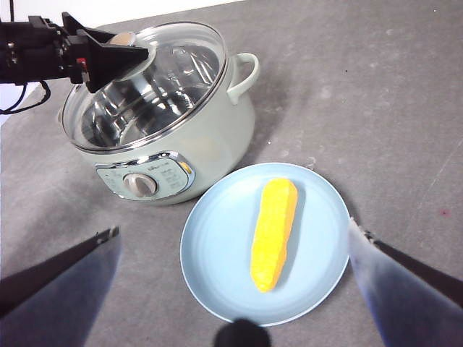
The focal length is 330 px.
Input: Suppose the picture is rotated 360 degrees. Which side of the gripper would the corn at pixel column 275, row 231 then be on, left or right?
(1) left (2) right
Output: 2
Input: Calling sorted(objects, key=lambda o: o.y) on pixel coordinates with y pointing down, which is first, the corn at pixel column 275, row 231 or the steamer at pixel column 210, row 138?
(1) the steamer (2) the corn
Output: 1
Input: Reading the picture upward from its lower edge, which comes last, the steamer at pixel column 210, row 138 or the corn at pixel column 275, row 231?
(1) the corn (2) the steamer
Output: 2
